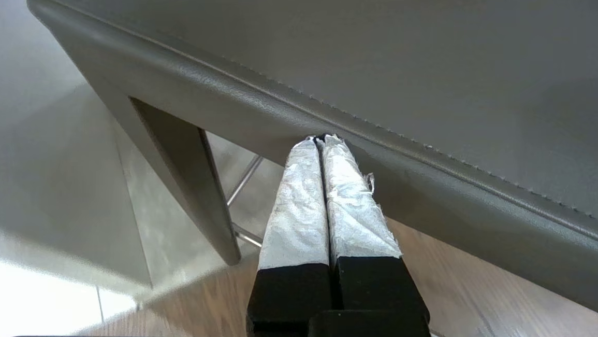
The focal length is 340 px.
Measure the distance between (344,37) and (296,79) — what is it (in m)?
0.040

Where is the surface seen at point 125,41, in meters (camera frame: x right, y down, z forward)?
(-0.083, -0.060, 0.158)

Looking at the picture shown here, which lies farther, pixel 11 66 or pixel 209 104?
pixel 11 66

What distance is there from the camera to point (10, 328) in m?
0.616

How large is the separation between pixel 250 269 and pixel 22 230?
0.423 m

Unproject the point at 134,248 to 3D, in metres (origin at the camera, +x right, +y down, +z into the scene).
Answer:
(-0.317, 0.153, 0.640)

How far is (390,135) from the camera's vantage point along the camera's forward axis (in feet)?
0.455

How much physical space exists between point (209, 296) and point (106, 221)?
0.239 m

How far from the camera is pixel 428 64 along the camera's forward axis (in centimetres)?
16.5

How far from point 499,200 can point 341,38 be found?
0.337 ft

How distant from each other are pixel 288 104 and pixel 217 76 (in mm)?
35

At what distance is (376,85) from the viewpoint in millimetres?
154

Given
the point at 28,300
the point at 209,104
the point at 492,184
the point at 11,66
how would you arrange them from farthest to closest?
the point at 28,300
the point at 11,66
the point at 209,104
the point at 492,184

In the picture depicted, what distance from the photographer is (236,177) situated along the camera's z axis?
76.4cm

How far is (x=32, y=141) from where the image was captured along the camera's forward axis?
40.8 centimetres

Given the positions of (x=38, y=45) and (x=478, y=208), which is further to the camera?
(x=38, y=45)

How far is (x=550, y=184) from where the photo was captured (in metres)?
0.134

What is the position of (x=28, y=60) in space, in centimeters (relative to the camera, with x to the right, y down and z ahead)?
(-40.1, -16.0, 48.3)

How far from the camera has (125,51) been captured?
160 mm

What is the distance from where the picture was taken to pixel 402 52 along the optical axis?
0.552 ft

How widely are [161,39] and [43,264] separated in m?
0.378

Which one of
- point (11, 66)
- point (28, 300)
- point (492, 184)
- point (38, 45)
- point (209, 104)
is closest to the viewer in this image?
point (492, 184)
